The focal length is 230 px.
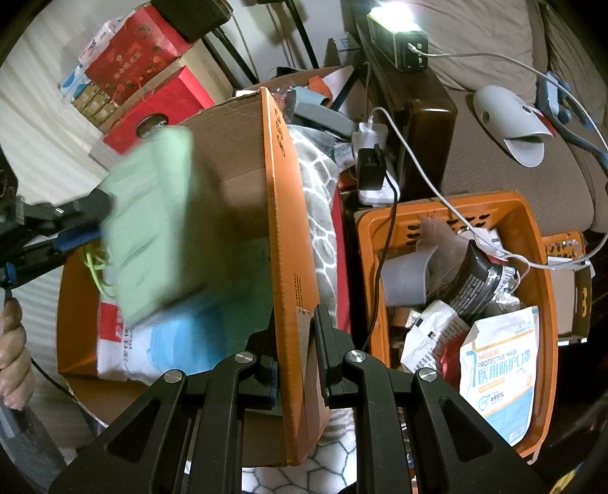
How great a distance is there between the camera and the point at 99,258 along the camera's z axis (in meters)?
0.204

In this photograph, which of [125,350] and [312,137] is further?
[312,137]

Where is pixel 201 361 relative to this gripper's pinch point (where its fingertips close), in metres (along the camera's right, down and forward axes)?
(-0.078, 0.050, 0.031)

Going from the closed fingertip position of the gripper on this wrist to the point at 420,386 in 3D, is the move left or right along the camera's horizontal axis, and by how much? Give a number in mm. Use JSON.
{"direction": "right", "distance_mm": 38}

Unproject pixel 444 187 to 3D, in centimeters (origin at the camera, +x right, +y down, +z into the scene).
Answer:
(26.5, -11.7, 35.3)

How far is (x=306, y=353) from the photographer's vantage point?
10.0 cm

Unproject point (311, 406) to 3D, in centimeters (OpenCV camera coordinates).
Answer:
(0.6, 7.1, 9.1)

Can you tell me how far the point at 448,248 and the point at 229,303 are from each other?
23.3 cm

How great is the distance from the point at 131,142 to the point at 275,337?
2.436 ft

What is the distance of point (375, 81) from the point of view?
377 millimetres

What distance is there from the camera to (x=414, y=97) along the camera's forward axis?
244 millimetres

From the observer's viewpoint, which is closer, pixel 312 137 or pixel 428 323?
pixel 428 323

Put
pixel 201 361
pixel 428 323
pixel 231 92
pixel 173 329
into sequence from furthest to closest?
pixel 231 92, pixel 428 323, pixel 173 329, pixel 201 361

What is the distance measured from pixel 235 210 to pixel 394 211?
17.3 centimetres

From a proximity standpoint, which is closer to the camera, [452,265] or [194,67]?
[452,265]

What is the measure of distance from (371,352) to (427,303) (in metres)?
0.092

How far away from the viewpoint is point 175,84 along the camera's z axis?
40.2cm

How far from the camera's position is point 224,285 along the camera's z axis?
173 millimetres

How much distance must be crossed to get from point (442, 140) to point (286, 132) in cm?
24.5

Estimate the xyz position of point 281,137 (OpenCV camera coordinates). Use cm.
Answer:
(-1.2, -7.9, 14.7)

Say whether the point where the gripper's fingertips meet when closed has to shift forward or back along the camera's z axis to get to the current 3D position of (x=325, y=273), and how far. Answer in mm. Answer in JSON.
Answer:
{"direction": "forward", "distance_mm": 73}

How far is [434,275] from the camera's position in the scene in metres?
0.248

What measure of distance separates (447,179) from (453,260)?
0.218m

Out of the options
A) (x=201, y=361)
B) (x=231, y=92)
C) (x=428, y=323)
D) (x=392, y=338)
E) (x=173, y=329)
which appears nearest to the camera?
(x=201, y=361)

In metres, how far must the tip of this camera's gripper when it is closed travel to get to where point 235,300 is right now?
0.069

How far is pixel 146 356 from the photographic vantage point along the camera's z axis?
0.178 metres

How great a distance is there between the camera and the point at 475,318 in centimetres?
19.0
